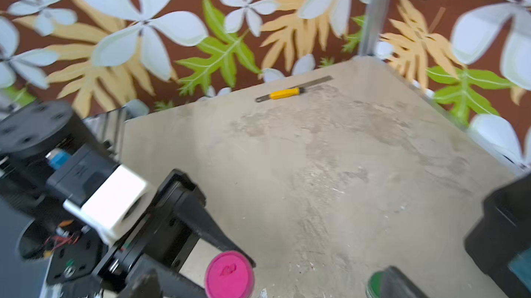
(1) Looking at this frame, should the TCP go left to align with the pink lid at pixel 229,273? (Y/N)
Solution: Y.
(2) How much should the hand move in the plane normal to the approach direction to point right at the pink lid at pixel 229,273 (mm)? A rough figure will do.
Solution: 28 mm left, 67 mm down.
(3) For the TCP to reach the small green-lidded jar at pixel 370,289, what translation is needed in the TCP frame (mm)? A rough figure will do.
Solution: 131 mm right, 221 mm down, 149 mm forward.
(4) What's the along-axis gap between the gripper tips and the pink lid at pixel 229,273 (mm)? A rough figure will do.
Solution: 54 mm.
